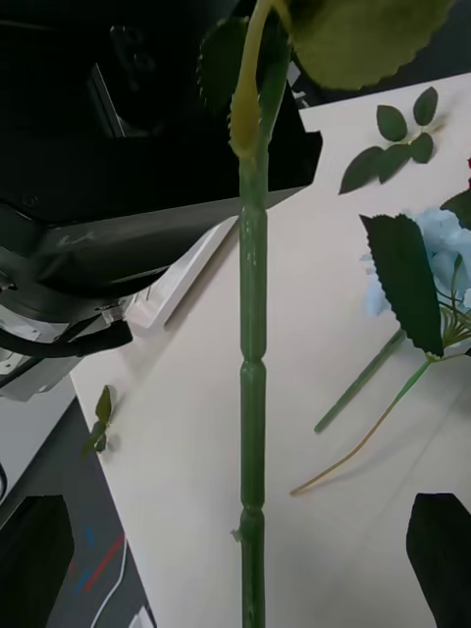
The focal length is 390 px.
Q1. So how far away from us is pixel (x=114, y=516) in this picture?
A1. Around 1722 mm.

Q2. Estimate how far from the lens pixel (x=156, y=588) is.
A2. Around 418 mm.

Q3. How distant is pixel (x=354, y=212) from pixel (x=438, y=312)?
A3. Around 288 mm.

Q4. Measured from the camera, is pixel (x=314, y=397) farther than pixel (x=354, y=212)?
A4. Nope.

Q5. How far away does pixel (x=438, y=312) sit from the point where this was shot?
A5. Around 237 mm.

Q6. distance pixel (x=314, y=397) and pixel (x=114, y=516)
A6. Around 1674 mm.

